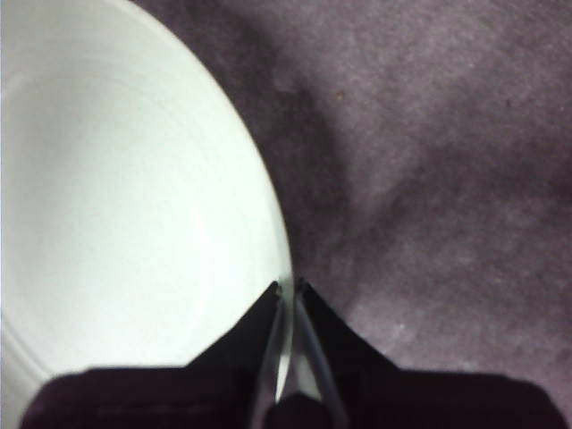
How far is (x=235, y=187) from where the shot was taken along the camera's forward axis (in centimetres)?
14.1

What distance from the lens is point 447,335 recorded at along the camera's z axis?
13.1 centimetres

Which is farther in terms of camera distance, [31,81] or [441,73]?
[31,81]

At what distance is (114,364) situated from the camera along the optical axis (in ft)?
0.561

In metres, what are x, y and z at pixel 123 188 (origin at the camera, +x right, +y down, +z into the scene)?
(-0.065, -0.010, 0.155)

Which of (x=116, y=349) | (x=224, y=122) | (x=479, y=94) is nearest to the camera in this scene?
(x=479, y=94)

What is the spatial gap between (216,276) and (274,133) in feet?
0.186

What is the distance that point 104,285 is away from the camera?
166 millimetres

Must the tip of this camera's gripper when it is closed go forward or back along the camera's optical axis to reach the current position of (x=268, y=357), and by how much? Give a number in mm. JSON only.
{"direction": "back", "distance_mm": 44}

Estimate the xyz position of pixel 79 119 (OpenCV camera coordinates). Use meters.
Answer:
(-0.082, -0.036, 0.155)

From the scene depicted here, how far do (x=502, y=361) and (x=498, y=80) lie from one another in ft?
0.280

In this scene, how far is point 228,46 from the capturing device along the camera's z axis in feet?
0.452

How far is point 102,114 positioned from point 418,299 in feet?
0.431

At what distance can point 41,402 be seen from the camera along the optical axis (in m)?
0.053

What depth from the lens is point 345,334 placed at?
95mm

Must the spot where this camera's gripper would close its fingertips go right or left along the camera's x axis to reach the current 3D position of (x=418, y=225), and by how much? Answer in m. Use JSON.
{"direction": "right", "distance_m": 0.040}

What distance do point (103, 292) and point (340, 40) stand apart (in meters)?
0.133

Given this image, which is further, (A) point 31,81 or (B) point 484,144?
(A) point 31,81

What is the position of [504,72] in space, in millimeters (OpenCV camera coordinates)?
(59, -39, 113)

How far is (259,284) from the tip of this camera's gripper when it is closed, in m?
0.015

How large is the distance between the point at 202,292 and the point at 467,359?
9.5 cm

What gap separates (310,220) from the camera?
0.458 feet

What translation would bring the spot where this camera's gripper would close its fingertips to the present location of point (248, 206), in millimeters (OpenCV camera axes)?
(-15, -28, 6)

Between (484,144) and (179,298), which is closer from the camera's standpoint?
(484,144)

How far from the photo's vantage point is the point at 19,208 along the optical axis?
171 millimetres

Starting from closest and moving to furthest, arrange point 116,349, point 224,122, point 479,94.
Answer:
point 479,94 < point 224,122 < point 116,349

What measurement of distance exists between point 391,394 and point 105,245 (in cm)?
13.9
